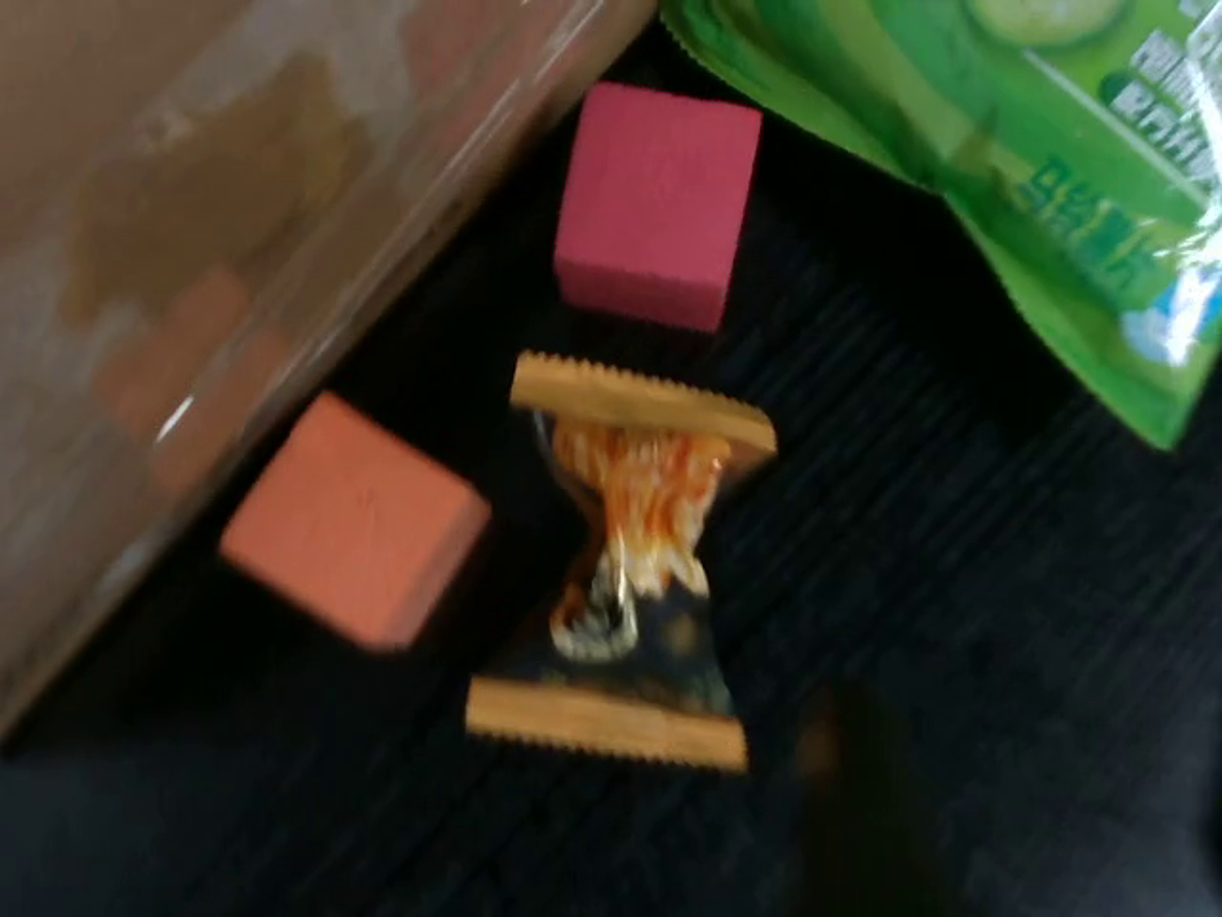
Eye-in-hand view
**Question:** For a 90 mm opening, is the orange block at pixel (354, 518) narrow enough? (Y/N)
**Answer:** Y

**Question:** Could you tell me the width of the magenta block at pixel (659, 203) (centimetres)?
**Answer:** 3.6 cm

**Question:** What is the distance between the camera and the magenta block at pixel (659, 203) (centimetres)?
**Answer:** 23.3 cm

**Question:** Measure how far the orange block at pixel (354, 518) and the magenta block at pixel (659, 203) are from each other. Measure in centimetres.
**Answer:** 8.7 cm

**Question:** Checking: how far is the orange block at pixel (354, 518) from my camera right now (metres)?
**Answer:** 0.220 m

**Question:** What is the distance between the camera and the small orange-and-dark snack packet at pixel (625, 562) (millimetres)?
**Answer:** 217 mm

